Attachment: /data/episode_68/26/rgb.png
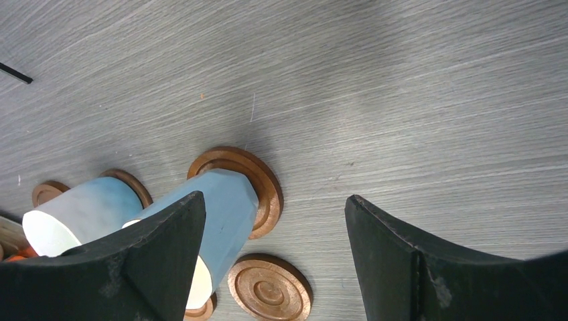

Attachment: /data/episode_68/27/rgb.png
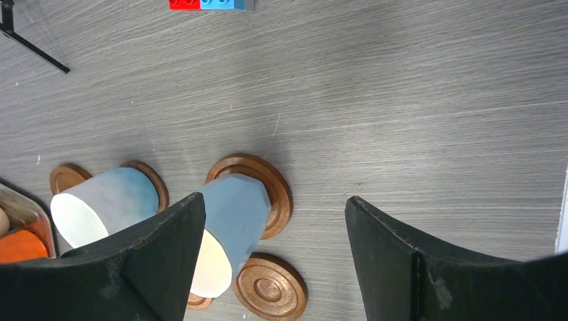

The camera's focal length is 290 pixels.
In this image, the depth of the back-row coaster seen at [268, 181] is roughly 0.32 m.
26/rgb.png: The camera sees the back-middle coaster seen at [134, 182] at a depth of 0.36 m.
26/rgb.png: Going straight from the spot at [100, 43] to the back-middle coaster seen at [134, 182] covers 0.16 m.
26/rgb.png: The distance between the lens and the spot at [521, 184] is 0.22 m.
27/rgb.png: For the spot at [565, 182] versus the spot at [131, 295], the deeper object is the spot at [565, 182].
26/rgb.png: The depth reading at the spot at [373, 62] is 0.22 m.
